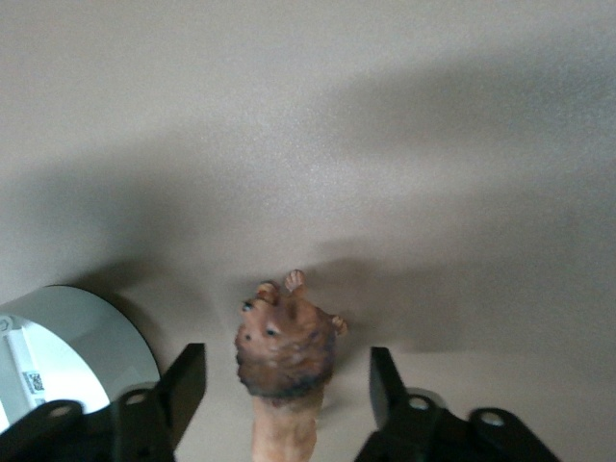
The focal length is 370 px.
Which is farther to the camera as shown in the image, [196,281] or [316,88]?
[196,281]

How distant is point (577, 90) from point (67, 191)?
0.796 ft

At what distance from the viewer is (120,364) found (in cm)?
19.6

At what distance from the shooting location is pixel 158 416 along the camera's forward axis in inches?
4.10

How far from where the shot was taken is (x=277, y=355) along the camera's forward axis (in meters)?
0.111

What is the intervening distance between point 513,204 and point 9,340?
10.31 inches

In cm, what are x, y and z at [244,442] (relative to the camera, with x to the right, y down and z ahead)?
(-3.8, 12.0, 21.4)

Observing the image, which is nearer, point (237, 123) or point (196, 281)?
point (237, 123)

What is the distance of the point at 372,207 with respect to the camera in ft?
0.541

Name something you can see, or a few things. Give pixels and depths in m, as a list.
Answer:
- lion statue [283,347]: 0.111 m

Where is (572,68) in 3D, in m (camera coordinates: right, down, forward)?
(0.096, -0.061, 0.135)

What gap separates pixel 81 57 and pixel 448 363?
0.230 metres

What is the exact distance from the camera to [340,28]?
15.1 cm

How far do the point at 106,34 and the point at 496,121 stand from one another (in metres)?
0.180

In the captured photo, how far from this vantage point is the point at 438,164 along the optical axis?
154 millimetres

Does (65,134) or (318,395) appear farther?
(65,134)

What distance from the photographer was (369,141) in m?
0.159

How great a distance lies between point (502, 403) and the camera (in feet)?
0.563
